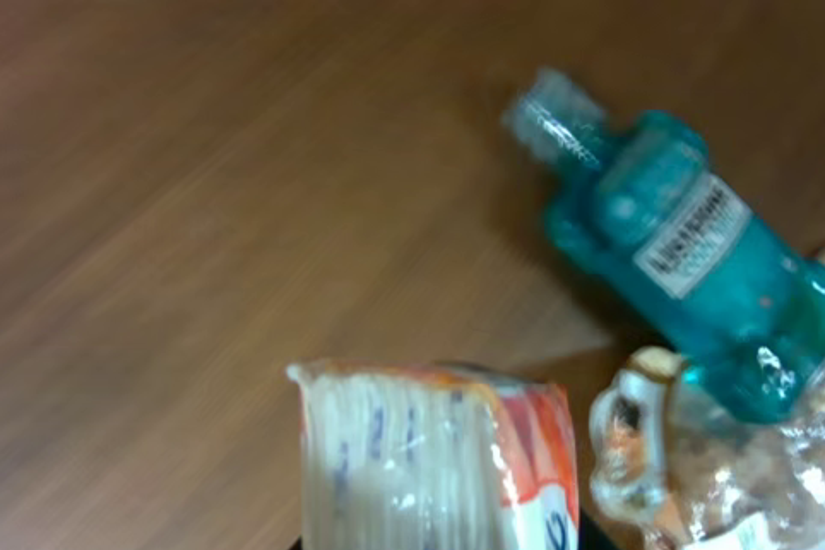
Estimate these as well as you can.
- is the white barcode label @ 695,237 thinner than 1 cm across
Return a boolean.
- false
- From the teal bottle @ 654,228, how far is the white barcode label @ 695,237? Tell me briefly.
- approx 1.8 cm
